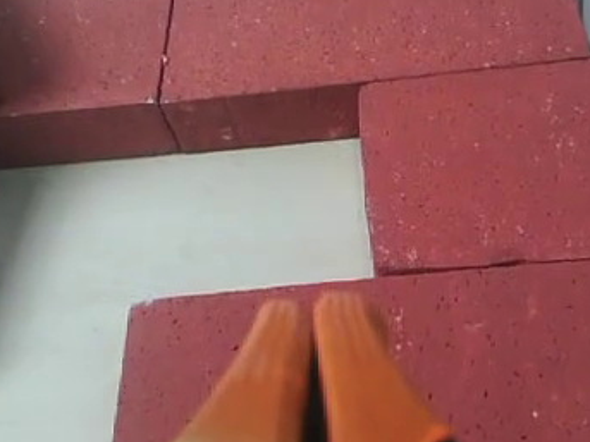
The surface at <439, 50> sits 46 cm from the camera.
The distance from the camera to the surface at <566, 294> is 37 cm.
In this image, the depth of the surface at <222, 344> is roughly 38 cm.
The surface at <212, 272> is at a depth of 46 cm.
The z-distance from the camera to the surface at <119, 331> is 46 cm.
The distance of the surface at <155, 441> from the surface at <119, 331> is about 10 cm.
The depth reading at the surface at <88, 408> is 43 cm.
